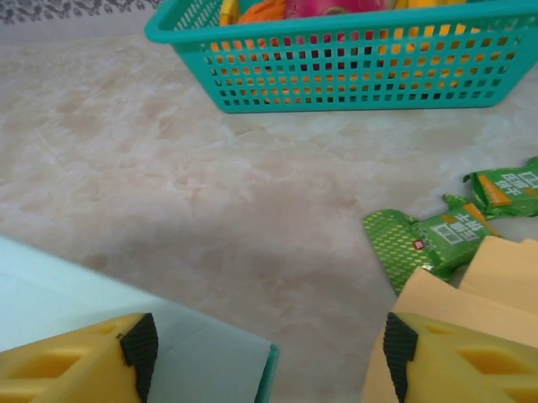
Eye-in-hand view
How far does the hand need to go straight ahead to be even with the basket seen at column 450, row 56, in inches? 8.7 inches
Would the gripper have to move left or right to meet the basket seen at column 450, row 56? right
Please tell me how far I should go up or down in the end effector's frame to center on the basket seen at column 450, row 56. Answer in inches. up by 2.6 inches
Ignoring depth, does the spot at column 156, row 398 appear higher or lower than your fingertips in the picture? lower
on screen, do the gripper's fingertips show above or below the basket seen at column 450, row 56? below
